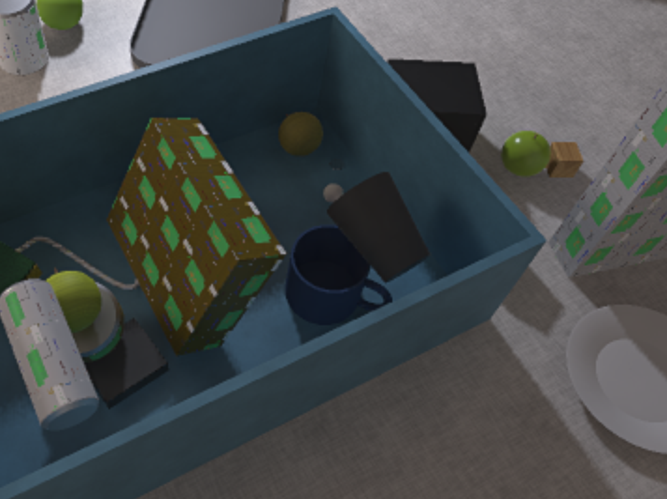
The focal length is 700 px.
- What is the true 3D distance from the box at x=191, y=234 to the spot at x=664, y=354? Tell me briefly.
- They're about 57 cm apart.
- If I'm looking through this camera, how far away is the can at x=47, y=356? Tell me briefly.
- The depth is 59 cm.
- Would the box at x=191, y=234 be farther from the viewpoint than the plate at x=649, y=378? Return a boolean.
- False
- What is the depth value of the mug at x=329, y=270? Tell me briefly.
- It's 87 cm away.
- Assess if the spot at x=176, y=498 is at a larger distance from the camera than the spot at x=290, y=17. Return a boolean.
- False
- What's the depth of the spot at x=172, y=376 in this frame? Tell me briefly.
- 77 cm or so.
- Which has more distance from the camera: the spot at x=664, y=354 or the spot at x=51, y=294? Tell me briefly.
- I think the spot at x=664, y=354.
